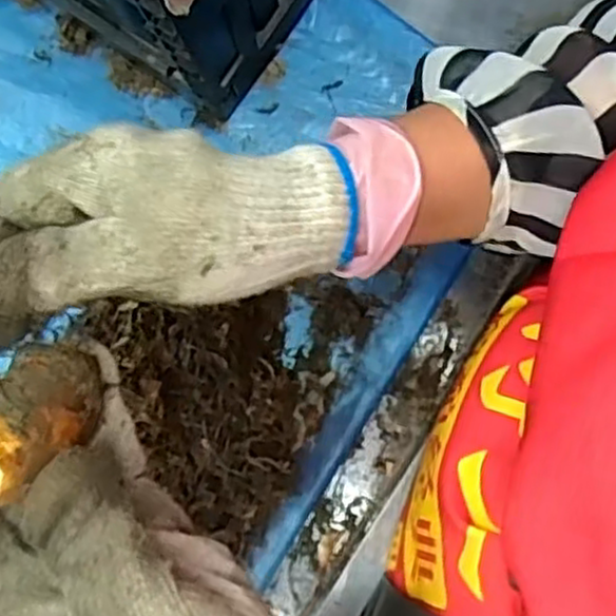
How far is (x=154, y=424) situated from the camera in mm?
408

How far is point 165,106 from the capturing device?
45.4cm

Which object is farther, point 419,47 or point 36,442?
point 419,47

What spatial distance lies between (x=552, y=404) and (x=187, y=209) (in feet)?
0.429

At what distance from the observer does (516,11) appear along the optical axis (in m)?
0.478

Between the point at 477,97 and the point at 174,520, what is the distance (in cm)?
20.3

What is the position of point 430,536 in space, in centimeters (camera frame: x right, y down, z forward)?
(5.3, 9.8, 34.7)

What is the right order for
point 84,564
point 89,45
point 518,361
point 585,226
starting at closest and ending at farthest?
point 84,564 → point 585,226 → point 518,361 → point 89,45

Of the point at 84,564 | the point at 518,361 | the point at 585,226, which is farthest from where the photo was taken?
the point at 518,361

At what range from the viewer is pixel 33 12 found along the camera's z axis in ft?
1.483

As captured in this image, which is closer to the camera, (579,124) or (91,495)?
(91,495)

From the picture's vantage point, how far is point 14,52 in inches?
17.71

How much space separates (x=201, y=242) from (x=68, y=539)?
103mm

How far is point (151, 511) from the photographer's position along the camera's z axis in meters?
0.292

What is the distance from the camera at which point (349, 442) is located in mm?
436

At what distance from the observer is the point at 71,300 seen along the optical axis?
0.851 ft

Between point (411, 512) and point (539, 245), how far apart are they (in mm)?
139

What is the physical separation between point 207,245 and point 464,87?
130 mm

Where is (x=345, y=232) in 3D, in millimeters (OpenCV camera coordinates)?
(14, -29, 285)

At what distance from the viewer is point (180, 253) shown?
0.256m

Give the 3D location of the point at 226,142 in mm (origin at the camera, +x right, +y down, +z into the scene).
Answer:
(-50, -101, 454)

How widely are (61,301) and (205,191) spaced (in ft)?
0.205

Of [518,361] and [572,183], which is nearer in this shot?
[572,183]
